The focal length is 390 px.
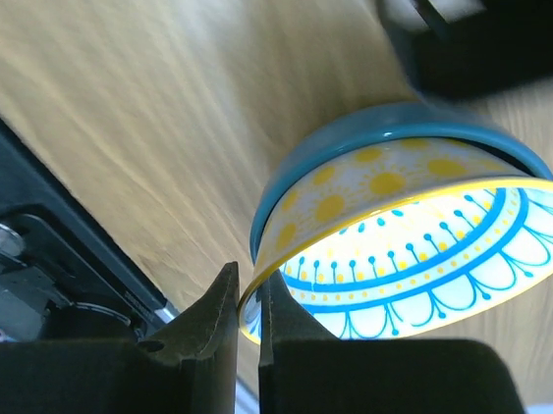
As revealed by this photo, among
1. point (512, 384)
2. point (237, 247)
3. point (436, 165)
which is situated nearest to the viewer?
point (512, 384)

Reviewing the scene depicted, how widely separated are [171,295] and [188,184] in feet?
0.33

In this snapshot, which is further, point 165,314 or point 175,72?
point 165,314

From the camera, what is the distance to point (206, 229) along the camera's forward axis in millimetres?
212

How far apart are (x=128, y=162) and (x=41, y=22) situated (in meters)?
0.07

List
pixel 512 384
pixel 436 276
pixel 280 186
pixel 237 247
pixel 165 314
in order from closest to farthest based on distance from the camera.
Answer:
pixel 512 384
pixel 280 186
pixel 436 276
pixel 237 247
pixel 165 314

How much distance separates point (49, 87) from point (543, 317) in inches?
12.57

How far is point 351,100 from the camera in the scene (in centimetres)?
15.9

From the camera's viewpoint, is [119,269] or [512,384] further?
[119,269]

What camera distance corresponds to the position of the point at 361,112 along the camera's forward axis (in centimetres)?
13.9

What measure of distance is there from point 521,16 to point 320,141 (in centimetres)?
6.5

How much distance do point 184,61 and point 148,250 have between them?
0.390ft

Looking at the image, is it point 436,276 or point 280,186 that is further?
point 436,276

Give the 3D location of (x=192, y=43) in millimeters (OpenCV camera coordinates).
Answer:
(-32, -61, 145)

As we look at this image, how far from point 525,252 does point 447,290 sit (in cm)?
3.9

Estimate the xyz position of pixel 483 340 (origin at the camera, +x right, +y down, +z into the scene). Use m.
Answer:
(0.153, 0.099, 0.283)

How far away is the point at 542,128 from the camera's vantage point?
0.16 metres

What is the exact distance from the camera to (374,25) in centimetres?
13.9

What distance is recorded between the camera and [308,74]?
152 mm

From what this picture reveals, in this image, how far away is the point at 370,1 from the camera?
5.26 inches

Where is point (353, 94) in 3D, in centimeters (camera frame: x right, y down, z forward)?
(3.1, -4.5, 15.7)

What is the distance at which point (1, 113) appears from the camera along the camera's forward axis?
0.544 feet

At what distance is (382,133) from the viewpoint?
0.385ft
